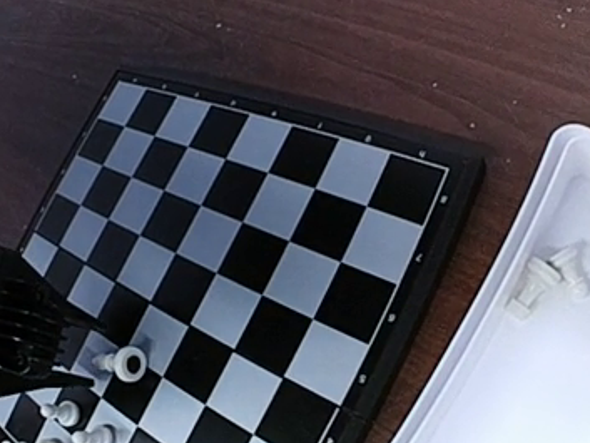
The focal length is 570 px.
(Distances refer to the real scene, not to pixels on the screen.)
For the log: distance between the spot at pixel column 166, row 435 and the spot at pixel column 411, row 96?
23.3 centimeters
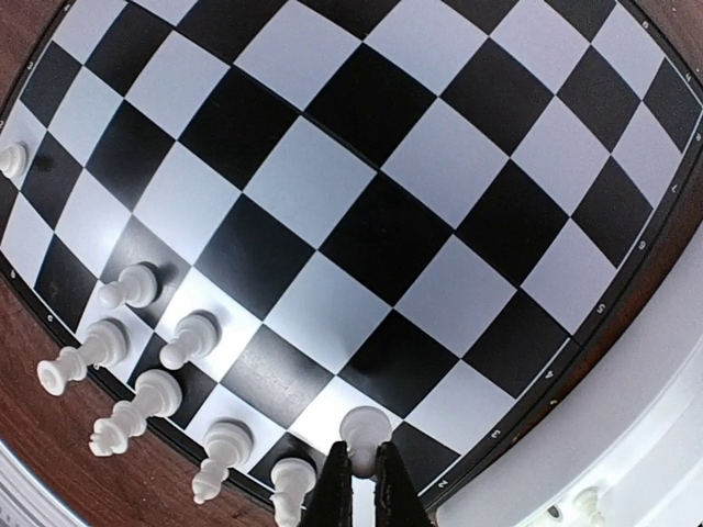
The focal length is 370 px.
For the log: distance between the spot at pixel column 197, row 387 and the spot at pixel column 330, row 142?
10.2 centimeters
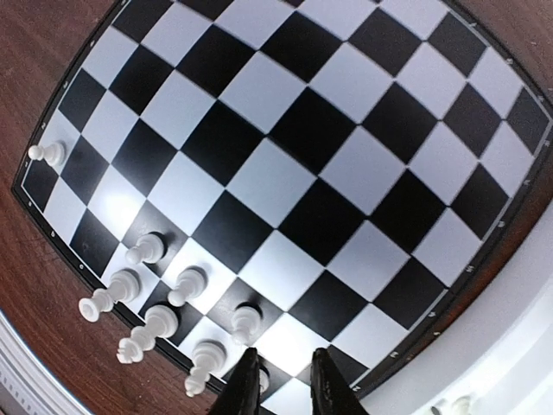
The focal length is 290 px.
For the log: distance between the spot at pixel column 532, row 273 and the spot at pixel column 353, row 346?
11.6 centimeters
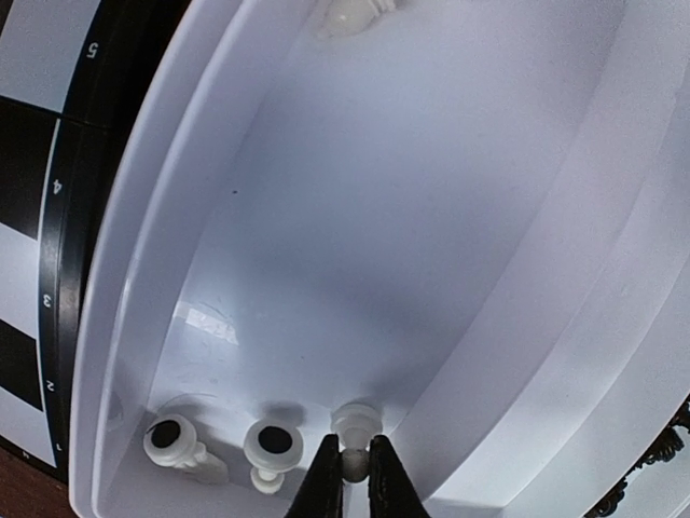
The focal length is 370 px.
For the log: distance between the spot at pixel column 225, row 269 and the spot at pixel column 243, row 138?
3.3 centimeters
